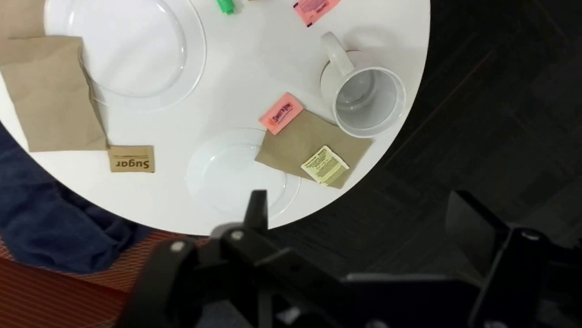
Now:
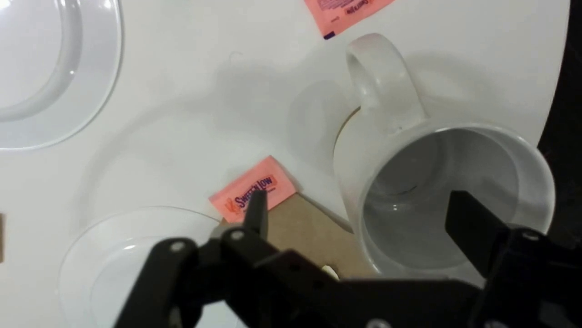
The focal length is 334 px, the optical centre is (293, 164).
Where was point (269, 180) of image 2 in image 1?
[289, 105]
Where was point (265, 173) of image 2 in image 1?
[286, 101]
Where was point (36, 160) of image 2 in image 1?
[168, 113]
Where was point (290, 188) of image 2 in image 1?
[300, 107]
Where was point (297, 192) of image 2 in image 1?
[304, 109]
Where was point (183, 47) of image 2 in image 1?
[236, 43]
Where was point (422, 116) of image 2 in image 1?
[352, 67]
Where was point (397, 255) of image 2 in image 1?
[353, 125]
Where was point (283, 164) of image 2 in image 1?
[295, 95]
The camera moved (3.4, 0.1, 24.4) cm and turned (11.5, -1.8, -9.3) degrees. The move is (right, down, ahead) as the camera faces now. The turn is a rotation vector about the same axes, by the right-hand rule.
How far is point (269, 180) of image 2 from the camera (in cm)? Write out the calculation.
Same point in image 1: (289, 105)
Lens distortion: small
With the camera's turn undone = (289, 105) rotated by (-11.5, 1.8, 9.3) degrees = (304, 173)
Disparity in x = 304 - 269 = 35 px
Pixels from centre = 304 - 293 = 11 px
Depth = (focal length × move right - pixels from centre × move ahead) / disparity = (334 × 3.4 - 11 × 24.4) / 35 = (1135.6 - 268.4) / 35 = 867.2 / 35 = 24.8 cm
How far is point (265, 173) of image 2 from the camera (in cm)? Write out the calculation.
Same point in image 1: (286, 101)
Lens distortion: small
With the camera's turn undone = (286, 101) rotated by (-11.5, 1.8, 9.3) degrees = (301, 169)
Disparity in x = 301 - 265 = 36 px
Pixels from centre = 301 - 293 = 8 px
Depth = (focal length × move right - pixels from centre × move ahead) / disparity = (334 × 3.4 - 8 × 24.4) / 36 = (1135.6 - 195.2) / 36 = 940.4 / 36 = 26.1 cm
